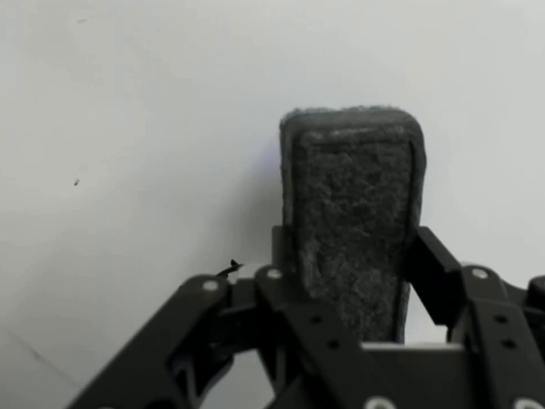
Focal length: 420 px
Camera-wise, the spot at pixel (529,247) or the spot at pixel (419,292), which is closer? the spot at pixel (419,292)
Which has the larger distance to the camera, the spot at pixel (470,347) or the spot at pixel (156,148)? the spot at pixel (156,148)
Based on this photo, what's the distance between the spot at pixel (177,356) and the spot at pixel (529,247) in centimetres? about 20.8 centimetres
